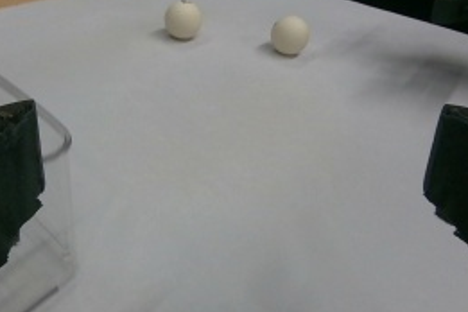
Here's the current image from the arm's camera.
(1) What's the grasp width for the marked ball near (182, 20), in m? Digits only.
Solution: 0.038
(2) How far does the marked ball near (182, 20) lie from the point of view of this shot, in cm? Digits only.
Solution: 40.3
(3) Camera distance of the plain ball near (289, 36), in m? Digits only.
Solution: 0.397
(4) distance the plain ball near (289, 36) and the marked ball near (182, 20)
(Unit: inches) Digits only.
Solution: 4.4
